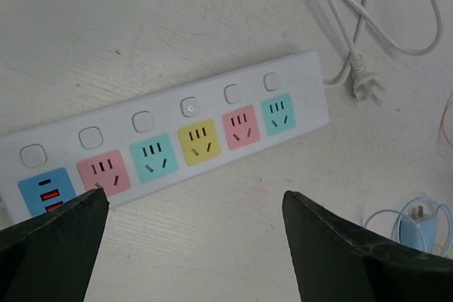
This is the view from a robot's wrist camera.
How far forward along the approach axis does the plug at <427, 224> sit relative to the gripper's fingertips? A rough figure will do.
13 cm.
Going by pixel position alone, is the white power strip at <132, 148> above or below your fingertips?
Above.
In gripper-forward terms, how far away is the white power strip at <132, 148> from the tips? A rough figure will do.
9 cm.
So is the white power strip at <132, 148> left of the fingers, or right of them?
Left.
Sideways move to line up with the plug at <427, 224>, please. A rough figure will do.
Right: 30 cm.
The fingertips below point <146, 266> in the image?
No.
